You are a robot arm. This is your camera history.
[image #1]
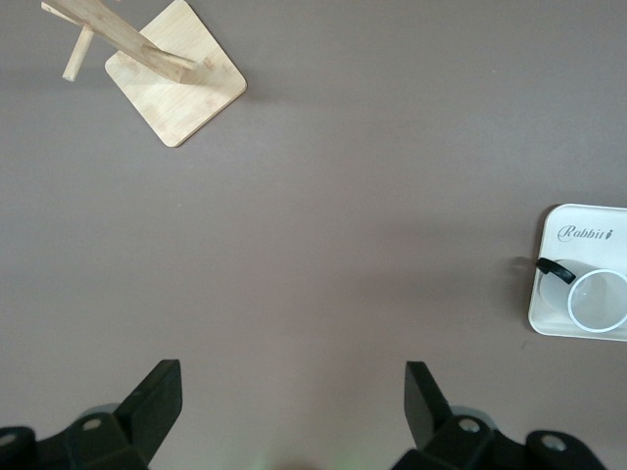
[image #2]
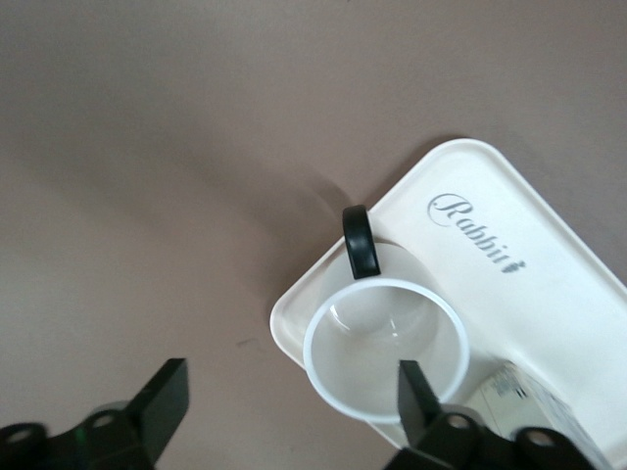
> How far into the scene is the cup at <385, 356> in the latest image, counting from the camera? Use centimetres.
Roughly 29.1 centimeters.
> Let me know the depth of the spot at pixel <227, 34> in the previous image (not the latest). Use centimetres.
Close to 57.3 centimeters.
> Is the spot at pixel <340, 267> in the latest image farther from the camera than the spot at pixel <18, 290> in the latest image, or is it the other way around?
The spot at pixel <18, 290> in the latest image is further away.
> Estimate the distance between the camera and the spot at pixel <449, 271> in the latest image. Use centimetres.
The camera is 28.8 centimeters from the spot at pixel <449, 271> in the latest image.
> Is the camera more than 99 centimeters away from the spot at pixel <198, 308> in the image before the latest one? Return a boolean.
False
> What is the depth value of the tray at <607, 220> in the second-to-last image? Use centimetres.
The tray at <607, 220> in the second-to-last image sits about 60.8 centimeters away.
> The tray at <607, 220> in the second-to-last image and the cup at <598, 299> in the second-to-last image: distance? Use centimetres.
Just about 12.8 centimeters.
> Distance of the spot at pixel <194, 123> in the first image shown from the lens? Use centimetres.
It's 58.6 centimeters away.
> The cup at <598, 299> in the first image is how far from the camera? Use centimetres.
About 60.9 centimeters.
